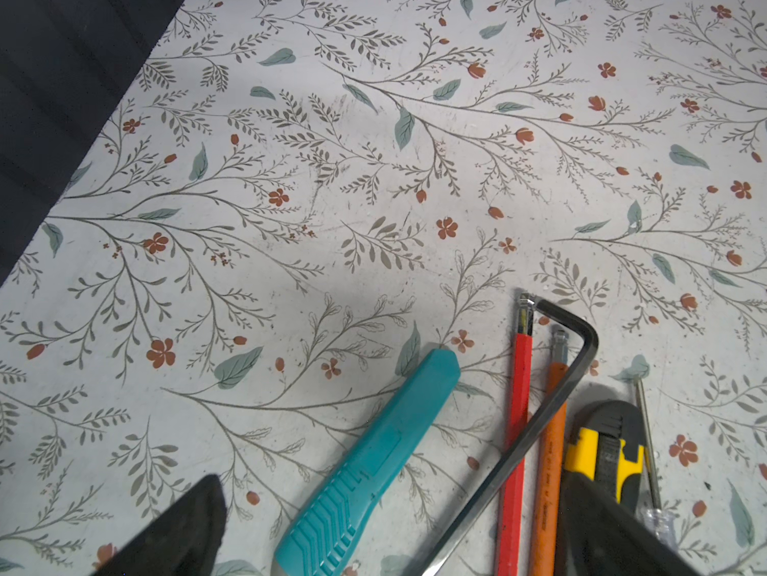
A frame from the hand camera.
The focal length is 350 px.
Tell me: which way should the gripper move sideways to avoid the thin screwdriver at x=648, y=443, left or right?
left

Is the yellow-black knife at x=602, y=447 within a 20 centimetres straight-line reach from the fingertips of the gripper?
yes

